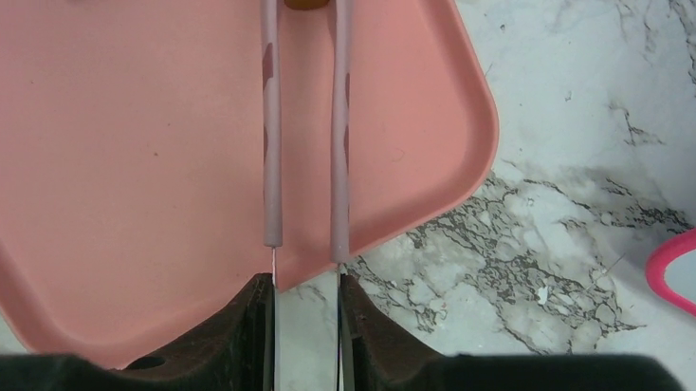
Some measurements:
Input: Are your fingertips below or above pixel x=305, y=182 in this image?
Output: below
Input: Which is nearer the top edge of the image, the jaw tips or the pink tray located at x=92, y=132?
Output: the pink tray located at x=92, y=132
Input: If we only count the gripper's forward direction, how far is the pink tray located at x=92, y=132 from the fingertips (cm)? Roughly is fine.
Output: about 6 cm
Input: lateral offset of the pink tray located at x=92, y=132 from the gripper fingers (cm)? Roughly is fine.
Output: left by 9 cm
